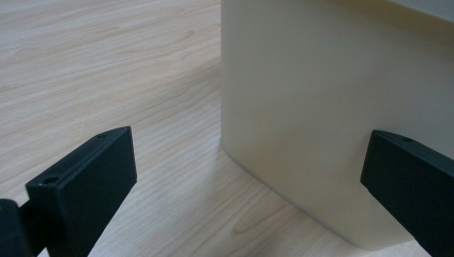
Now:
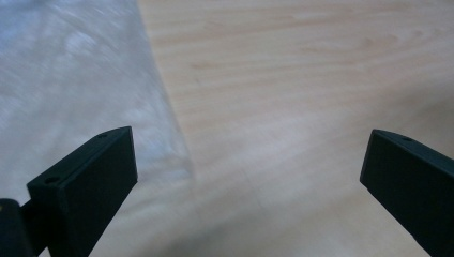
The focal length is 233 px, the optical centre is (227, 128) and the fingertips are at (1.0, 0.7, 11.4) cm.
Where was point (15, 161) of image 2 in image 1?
out of view
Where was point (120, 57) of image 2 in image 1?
out of view
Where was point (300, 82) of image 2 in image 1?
[106, 83]
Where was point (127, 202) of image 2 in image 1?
out of view
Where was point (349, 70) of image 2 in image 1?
[162, 61]
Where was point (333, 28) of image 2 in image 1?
[158, 28]
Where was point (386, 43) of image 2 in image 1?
[208, 30]
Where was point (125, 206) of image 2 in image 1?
out of view
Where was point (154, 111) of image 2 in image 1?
out of view
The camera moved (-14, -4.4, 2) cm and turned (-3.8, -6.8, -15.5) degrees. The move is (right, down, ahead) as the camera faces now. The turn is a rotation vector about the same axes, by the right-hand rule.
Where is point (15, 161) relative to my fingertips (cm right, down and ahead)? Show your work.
Match in image 1: out of view, so can't triangulate
Depth: about 13.8 cm
Right of the camera: about -12.7 cm
Down from the camera: about 1.9 cm
Offset = (right, down, depth) - fingertips = (-12.7, 1.9, 13.8) - (1.0, 0.7, 11.4) = (-13.7, 1.2, 2.4) cm
Between the fingers? no
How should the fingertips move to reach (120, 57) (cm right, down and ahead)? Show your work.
Match in image 1: out of view, so can't triangulate
Depth: about 20.0 cm
Right of the camera = (x - centre x) * depth / focal length = (120 - 227) * 20.0 / 233 = -9.2 cm
Down from the camera = (y - centre y) * depth / focal length = (57 - 128) * 20.0 / 233 = -6.1 cm
Offset = (right, down, depth) - fingertips = (-9.2, -6.1, 20.0) - (1.0, 0.7, 11.4) = (-10.2, -6.8, 8.6) cm
Between the fingers? no
